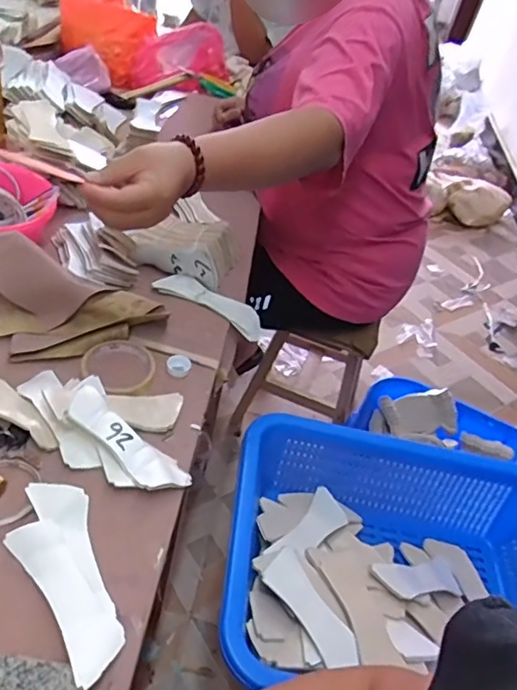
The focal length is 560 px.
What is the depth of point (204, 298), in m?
0.806
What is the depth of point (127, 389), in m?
0.680
